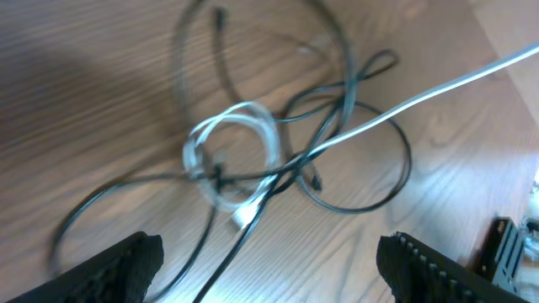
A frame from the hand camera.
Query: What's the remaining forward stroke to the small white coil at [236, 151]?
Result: 7.4in.
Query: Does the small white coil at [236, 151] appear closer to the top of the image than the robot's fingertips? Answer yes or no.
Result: Yes.
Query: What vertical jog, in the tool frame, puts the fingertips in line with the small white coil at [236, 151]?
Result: Down: 2.1in.
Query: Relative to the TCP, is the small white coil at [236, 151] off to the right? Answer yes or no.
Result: No.
